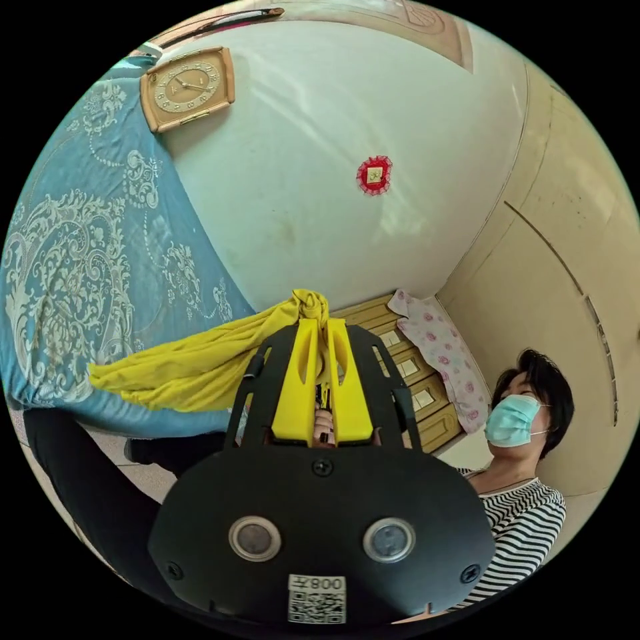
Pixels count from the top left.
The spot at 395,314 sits 2.6 m from the camera.
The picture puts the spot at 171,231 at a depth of 0.6 m.
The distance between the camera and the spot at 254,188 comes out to 1.0 m.
